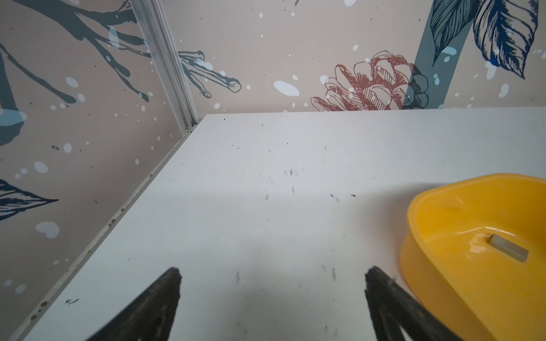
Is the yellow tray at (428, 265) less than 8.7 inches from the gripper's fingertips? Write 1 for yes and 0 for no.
1
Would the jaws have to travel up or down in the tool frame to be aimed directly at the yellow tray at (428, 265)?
down
